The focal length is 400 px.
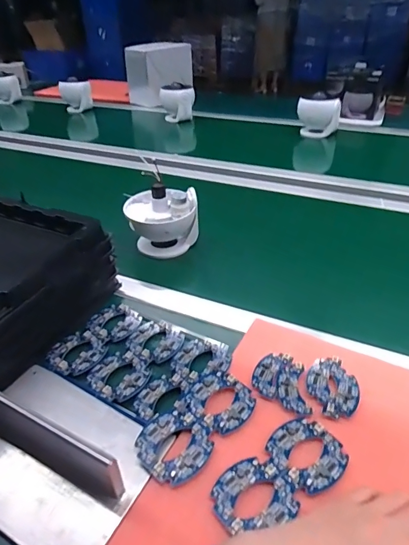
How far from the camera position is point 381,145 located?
1.18 m

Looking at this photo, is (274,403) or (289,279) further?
(289,279)

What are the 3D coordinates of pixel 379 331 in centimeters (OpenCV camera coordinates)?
(30.3, 10.3, 69.9)

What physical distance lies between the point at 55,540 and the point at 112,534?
0.147ft

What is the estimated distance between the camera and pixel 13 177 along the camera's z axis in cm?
98.9

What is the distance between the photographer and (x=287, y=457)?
1.198 ft

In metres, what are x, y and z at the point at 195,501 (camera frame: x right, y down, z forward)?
(-0.007, 0.191, 0.338)

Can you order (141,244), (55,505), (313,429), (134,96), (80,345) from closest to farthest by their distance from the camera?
(55,505) < (313,429) < (80,345) < (141,244) < (134,96)

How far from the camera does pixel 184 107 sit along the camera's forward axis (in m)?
1.30

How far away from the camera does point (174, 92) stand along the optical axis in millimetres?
1269

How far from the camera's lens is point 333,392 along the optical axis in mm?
418

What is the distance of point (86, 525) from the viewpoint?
0.33 m

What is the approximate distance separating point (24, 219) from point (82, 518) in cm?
41.9

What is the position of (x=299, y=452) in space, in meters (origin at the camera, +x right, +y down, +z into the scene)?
(0.087, 0.164, 0.368)

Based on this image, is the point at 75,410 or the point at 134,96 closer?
the point at 75,410

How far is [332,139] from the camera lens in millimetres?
1202

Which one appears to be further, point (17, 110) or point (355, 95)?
point (17, 110)

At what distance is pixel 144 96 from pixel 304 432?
1.42 meters

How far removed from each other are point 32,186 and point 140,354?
0.75 m

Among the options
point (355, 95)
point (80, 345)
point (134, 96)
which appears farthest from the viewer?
point (134, 96)

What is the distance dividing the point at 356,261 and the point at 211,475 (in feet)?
1.66

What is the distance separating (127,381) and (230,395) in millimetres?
114

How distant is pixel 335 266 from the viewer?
0.74 metres
